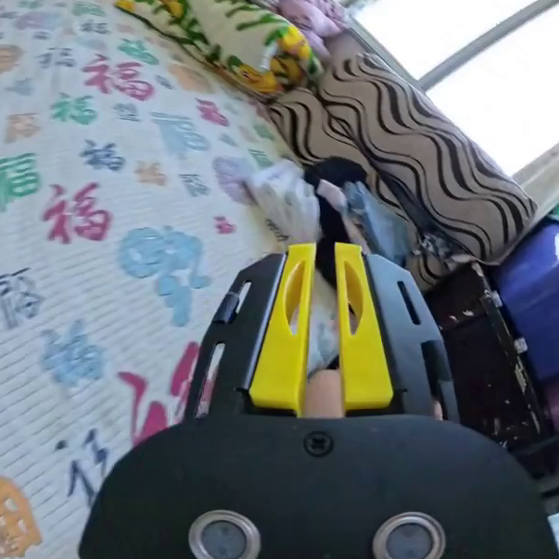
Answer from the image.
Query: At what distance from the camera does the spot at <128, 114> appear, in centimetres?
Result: 47.3 centimetres, roughly.
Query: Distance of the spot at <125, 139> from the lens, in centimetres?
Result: Approximately 45.0 centimetres.
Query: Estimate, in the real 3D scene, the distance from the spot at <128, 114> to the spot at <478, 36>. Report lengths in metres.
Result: Roughly 1.690 metres.
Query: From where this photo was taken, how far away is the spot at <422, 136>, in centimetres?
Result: I'd estimate 75.1 centimetres.
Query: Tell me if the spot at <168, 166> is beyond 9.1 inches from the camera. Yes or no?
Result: yes
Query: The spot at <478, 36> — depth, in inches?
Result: It's roughly 27.6 inches from the lens.
